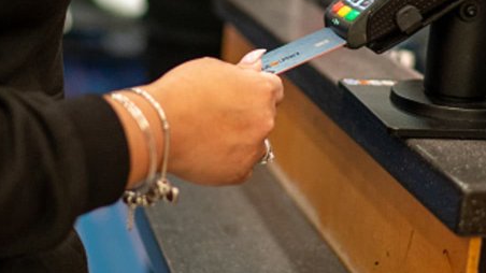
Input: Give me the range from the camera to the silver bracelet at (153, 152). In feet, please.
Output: 3.6 ft.
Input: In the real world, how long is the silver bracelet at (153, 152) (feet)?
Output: 0.3 ft.
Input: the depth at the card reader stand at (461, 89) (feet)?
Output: 4.2 ft.
